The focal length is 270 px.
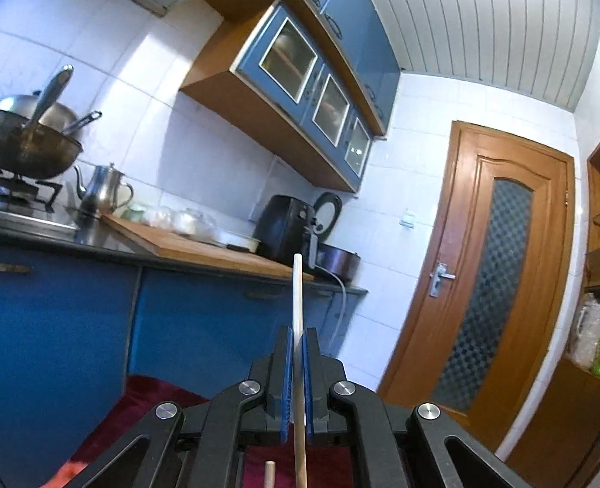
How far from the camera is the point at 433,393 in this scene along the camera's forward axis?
1.141 metres

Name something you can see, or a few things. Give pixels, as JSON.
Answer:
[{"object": "chopstick", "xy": [298, 289]}]

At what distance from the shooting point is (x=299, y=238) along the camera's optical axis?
112.3 cm

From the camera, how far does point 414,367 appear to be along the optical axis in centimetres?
121.5

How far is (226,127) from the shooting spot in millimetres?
1055

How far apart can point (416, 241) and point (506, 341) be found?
75.2 centimetres

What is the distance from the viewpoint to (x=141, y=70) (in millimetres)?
663

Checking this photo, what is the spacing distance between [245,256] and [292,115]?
547 mm

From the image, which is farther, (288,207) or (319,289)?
(288,207)

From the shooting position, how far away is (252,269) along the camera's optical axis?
631mm

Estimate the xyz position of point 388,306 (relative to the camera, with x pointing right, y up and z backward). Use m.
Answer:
(0.484, -0.335, -1.381)

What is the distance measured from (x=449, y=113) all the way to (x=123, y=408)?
1.956m

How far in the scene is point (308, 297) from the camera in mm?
953

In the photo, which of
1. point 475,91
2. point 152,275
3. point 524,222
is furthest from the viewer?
point 475,91

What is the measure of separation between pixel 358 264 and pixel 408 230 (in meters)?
0.346

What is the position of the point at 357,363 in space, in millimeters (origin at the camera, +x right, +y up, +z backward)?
(328, -670, -1388)

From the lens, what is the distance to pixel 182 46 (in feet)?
2.467

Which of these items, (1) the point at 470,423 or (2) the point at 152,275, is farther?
(1) the point at 470,423
